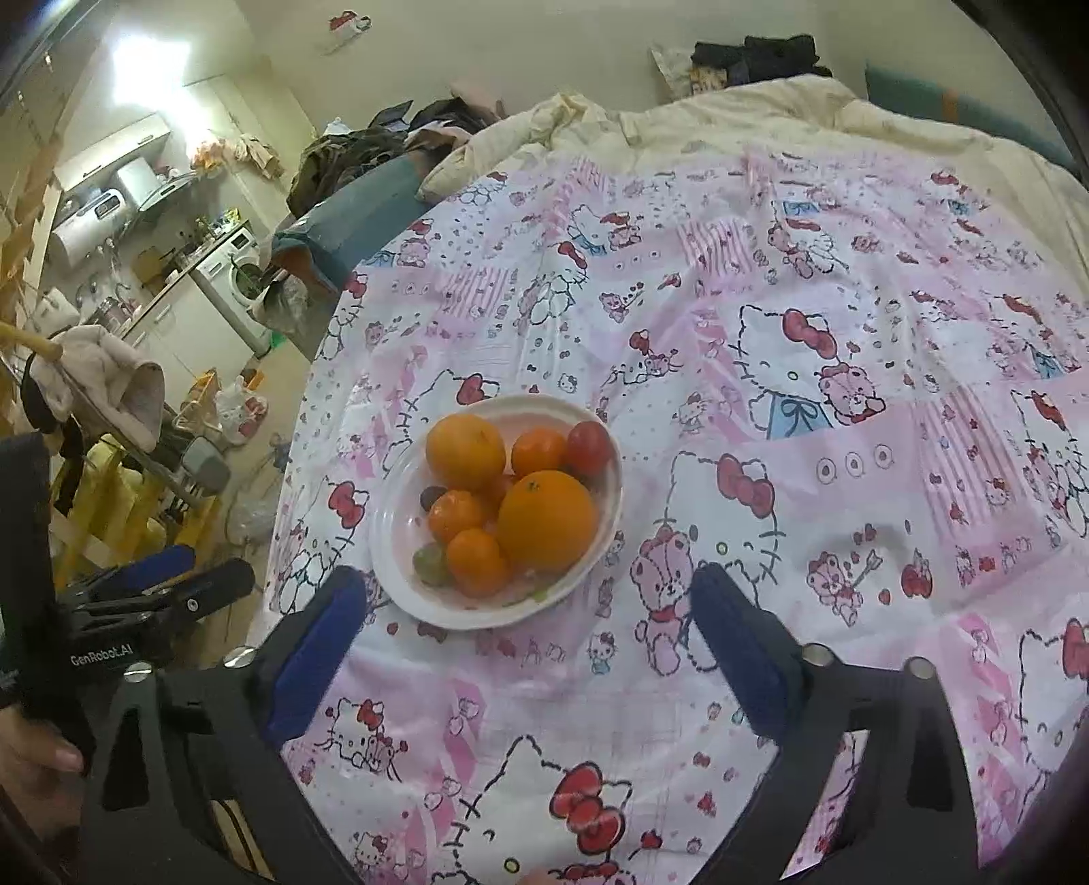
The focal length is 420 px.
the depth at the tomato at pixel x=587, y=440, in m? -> Roughly 0.276 m.
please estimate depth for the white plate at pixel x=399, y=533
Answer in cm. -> That's 32.0 cm.
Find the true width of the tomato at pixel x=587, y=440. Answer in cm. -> Somewhere near 3.1 cm.
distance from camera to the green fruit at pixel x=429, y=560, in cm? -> Looks like 27.8 cm.
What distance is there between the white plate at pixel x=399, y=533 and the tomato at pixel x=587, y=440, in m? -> Roughly 0.165 m.
